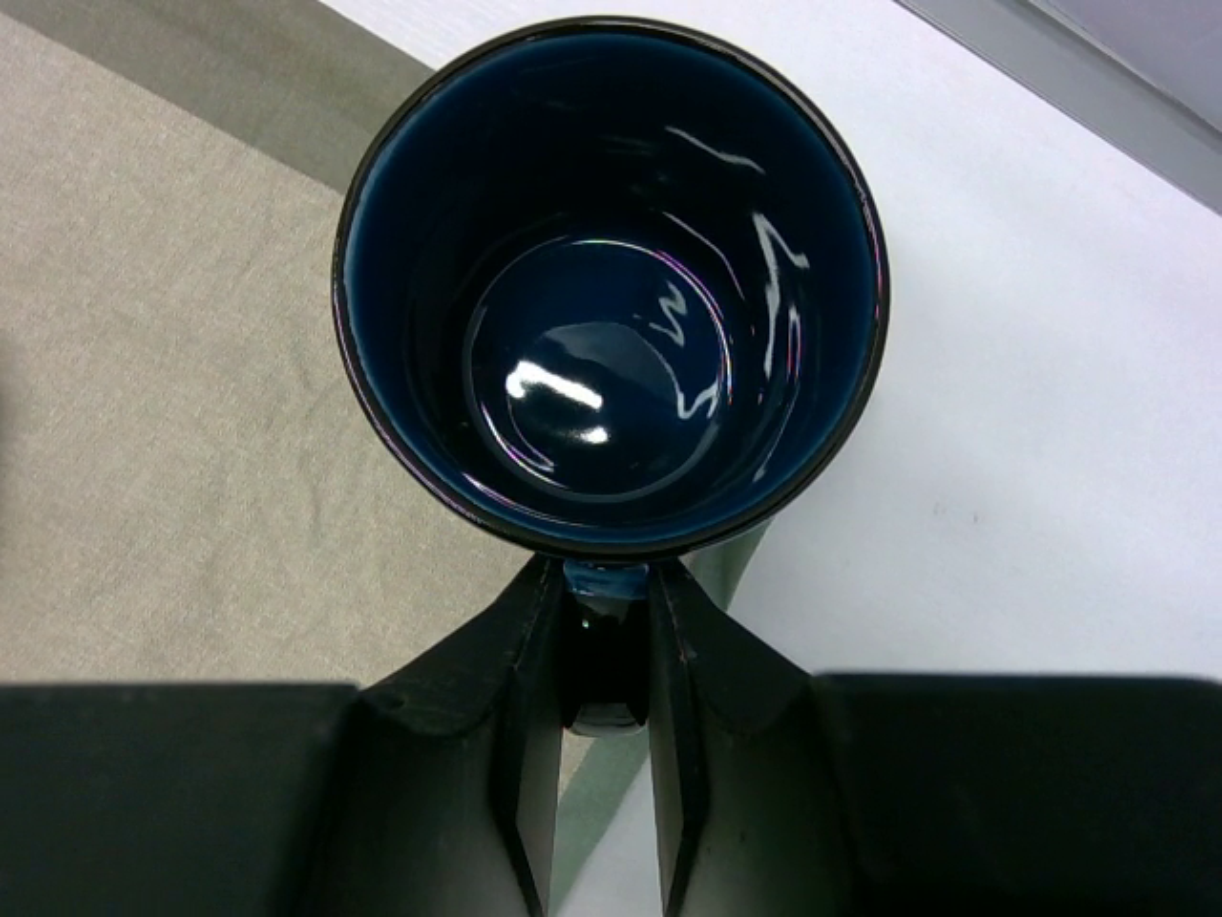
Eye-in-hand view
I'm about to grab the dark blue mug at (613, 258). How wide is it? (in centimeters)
8.6 centimeters

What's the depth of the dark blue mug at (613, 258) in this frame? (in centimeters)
15.7 centimeters

